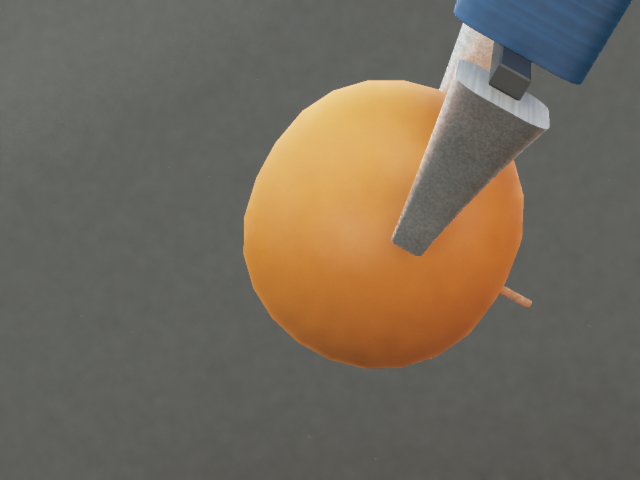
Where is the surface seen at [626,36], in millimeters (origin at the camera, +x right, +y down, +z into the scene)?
(224, -149, 1166)

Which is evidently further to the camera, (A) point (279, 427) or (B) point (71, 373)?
(B) point (71, 373)

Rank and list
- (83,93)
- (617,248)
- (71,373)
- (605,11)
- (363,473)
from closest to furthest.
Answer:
(605,11), (363,473), (71,373), (617,248), (83,93)

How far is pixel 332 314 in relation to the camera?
16.70 inches

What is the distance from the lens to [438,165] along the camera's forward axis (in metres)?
0.390

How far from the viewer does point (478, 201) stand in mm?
421

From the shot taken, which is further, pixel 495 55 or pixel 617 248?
pixel 617 248

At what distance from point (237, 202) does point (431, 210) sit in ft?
1.391

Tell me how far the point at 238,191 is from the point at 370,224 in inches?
16.80

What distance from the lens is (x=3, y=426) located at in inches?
22.84

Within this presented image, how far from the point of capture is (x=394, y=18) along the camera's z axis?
4.060ft

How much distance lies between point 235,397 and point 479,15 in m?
0.244

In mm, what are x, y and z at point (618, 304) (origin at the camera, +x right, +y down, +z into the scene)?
(127, 28, 681)

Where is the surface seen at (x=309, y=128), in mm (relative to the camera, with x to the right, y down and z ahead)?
(-3, -30, 431)

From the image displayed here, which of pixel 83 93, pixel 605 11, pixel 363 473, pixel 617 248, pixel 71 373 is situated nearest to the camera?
pixel 605 11

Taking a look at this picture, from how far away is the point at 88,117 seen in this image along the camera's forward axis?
0.978m

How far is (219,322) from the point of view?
66.9cm

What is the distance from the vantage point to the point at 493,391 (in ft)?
1.973

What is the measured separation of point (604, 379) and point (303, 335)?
0.681 feet

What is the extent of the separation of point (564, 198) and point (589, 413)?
25.0 centimetres

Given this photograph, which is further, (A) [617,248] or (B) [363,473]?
(A) [617,248]

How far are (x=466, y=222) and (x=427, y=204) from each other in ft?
0.074

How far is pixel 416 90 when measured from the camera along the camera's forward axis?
43.8 centimetres
